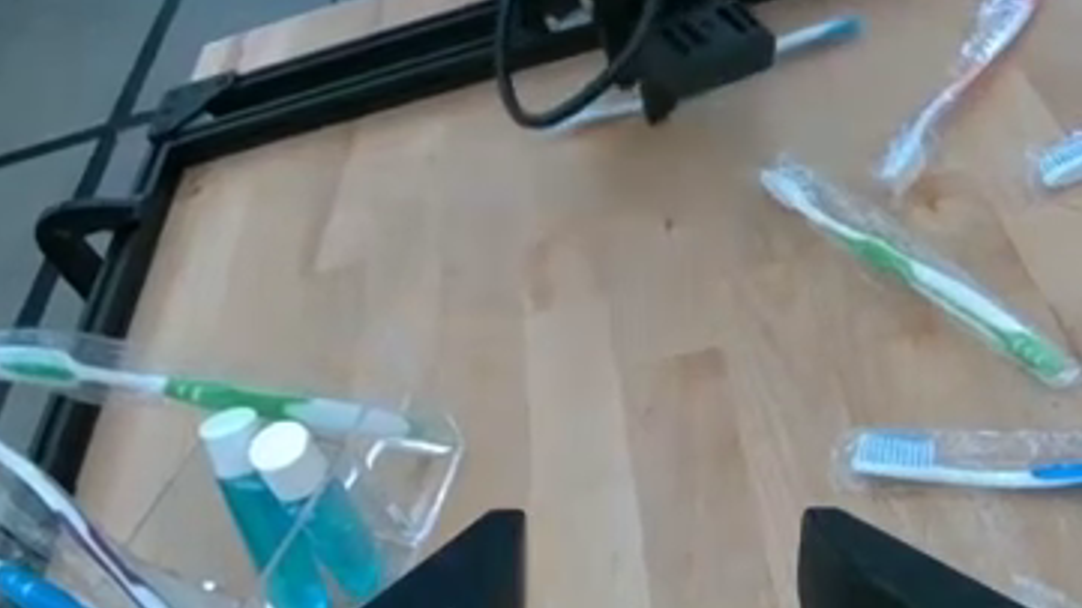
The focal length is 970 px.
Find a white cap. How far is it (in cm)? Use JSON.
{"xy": [283, 453], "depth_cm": 35.7}
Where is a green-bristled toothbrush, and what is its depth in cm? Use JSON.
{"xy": [891, 253], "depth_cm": 44.7}
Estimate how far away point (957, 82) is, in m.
0.509
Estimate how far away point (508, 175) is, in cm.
57.8
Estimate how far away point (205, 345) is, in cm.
55.4
